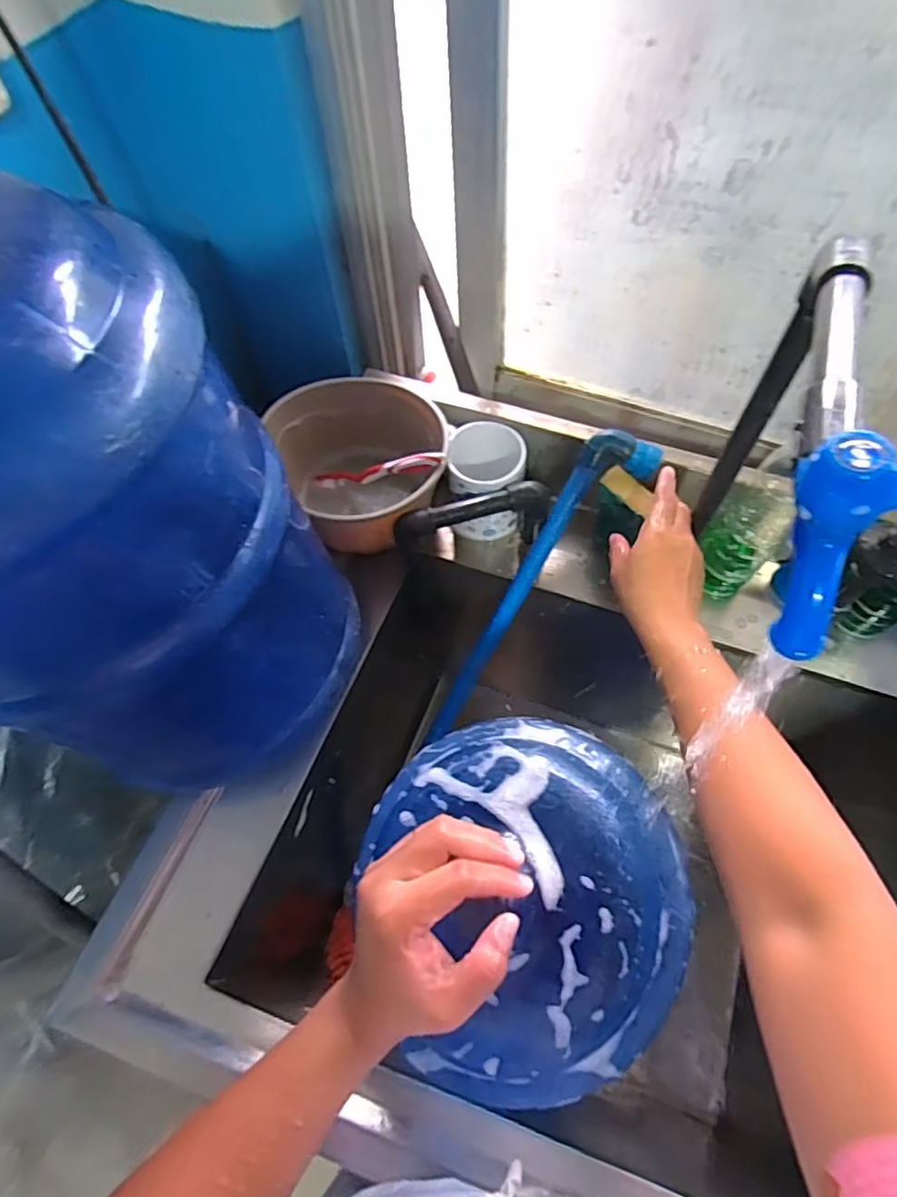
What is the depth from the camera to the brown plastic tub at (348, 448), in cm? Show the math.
Opposite edges: (264, 427), (447, 427)
Physical span across the line of sight ~ 18.7 cm
Apparent span = 447 - 264 = 183 px
Focal length ~ 610 px
Depth = focal length * physical span / apparent span = 610 * 18.7 / 183 = 62.3 cm
